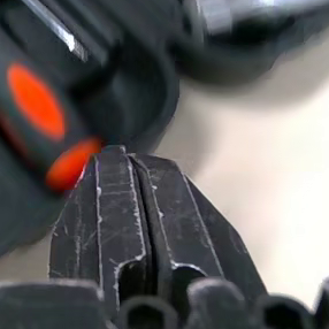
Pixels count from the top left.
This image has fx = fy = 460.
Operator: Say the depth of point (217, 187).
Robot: 164 millimeters
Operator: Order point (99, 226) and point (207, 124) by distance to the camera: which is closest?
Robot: point (99, 226)
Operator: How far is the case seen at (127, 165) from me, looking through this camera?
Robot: 81 millimeters
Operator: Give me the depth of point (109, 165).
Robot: 81 millimeters
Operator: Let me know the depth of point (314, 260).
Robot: 160 millimeters
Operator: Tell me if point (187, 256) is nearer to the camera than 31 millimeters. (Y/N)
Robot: N
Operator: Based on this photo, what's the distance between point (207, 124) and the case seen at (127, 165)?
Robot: 97 millimeters
